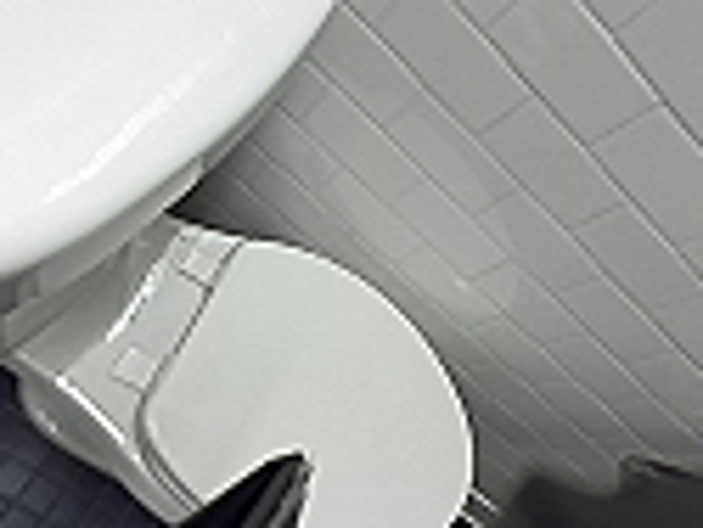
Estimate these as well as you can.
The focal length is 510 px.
Check whether the distance from the camera to the point at [492, 390] exceeds 80 inches.
Nope

Tell me if the tank at [42, 126] is nearer to the camera than 16 inches.
Yep

Which of the point at [19, 233] and the point at [120, 396] is at the front, depth-wise?
point at [19, 233]

depth of the shut lid at [306, 379]
[inches]
25.3

